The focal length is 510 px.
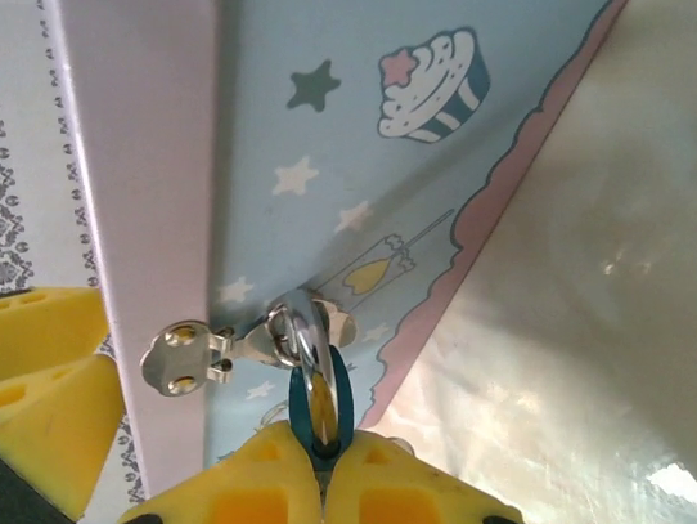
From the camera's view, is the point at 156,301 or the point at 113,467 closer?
the point at 156,301

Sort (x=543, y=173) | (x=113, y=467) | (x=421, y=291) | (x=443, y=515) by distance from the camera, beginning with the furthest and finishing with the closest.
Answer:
(x=113, y=467)
(x=421, y=291)
(x=543, y=173)
(x=443, y=515)

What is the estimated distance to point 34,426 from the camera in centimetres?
12.1

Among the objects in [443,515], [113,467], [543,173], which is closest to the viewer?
[443,515]

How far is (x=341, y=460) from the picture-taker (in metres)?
0.079

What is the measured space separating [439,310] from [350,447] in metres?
0.048

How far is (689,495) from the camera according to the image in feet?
0.250

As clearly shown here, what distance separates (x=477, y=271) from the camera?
111 millimetres

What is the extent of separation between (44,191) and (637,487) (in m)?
0.722

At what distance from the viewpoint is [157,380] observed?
92 millimetres

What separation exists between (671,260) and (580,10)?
0.037 m

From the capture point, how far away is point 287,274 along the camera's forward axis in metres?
0.088

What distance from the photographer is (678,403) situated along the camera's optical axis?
0.248 ft

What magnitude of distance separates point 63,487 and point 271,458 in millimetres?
82

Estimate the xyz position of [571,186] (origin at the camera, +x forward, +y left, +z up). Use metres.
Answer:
(0.086, -0.037, 0.013)

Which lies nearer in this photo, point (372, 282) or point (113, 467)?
point (372, 282)

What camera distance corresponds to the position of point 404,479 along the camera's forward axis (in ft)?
0.239

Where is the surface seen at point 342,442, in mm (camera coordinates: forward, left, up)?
(85, 1, -30)

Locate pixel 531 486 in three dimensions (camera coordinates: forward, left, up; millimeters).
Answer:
(106, -38, -47)

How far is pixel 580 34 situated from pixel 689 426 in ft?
0.192

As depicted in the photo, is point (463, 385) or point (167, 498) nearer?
point (167, 498)

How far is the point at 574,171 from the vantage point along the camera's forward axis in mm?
85

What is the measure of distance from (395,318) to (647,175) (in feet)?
0.192
